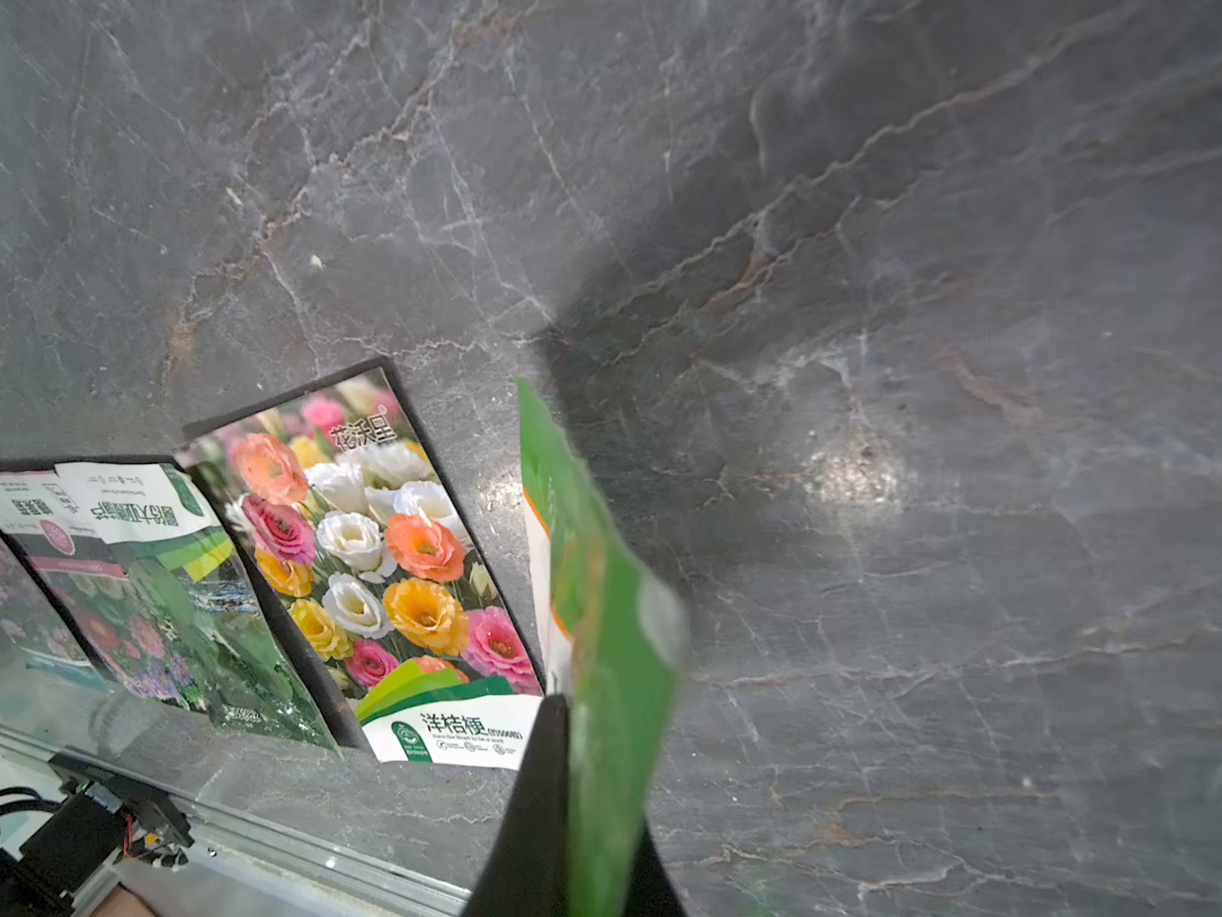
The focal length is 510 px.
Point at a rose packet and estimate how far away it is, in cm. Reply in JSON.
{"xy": [316, 472], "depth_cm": 19.1}
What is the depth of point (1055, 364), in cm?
10.0
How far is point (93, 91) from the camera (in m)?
0.152
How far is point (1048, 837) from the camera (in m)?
0.150
